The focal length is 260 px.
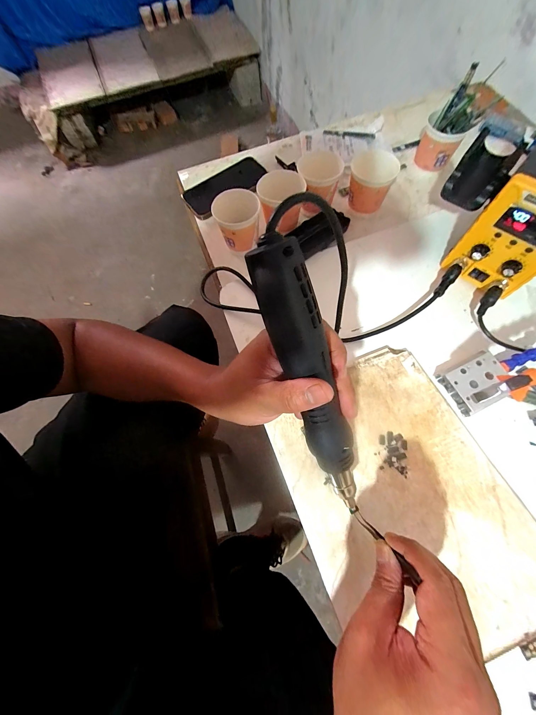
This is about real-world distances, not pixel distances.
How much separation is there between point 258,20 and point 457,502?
7.289ft

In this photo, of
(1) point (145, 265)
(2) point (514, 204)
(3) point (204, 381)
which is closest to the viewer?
(3) point (204, 381)

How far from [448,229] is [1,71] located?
228.4 centimetres

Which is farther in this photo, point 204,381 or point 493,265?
point 493,265

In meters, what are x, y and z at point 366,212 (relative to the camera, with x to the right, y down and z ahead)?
(0.160, -0.236, 0.429)

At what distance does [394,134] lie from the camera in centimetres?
52.0

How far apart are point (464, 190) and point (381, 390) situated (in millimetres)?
270

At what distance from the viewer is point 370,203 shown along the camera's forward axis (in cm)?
41.2

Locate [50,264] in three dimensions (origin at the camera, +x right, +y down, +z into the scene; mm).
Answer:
(-1088, -468, 1321)

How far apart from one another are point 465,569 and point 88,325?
506 mm

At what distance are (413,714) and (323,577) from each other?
0.423 ft

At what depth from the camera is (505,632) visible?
9.55 inches

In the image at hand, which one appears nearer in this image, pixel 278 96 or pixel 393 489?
pixel 393 489

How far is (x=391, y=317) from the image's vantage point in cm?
37.1

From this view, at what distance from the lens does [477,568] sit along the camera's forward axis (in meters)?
0.260

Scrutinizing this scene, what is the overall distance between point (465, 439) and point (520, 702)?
221mm

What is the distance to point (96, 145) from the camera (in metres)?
1.574

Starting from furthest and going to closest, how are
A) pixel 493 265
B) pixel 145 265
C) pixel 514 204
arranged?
1. pixel 145 265
2. pixel 493 265
3. pixel 514 204

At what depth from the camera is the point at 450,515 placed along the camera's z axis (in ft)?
0.906

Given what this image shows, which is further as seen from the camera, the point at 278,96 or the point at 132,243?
the point at 278,96

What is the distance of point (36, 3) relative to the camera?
1.220m

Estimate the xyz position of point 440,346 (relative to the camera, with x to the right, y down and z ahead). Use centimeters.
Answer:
(22.9, -1.5, 35.1)

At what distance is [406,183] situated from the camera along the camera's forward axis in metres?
0.467
